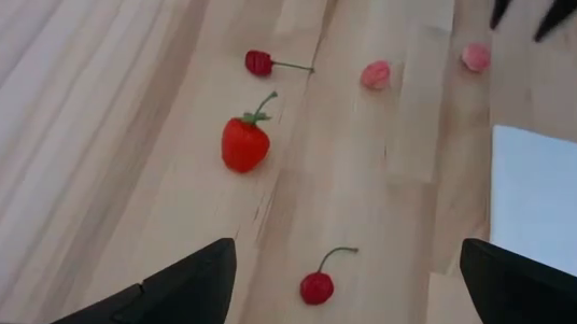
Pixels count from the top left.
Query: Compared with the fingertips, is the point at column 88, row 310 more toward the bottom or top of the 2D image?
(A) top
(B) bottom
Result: (B) bottom
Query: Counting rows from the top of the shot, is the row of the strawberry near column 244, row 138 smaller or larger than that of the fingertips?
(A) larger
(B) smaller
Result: (B) smaller
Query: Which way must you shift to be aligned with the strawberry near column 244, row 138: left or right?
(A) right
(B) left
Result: (B) left
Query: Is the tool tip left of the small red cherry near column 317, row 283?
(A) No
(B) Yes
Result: (A) No
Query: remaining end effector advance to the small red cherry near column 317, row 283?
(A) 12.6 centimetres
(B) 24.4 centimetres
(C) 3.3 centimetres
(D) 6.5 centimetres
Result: (A) 12.6 centimetres
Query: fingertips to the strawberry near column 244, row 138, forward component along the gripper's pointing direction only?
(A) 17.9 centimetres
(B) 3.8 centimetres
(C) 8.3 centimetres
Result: (A) 17.9 centimetres
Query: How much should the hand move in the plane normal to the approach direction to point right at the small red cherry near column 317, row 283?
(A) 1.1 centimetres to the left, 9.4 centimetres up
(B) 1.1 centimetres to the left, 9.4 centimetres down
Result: (B) 1.1 centimetres to the left, 9.4 centimetres down
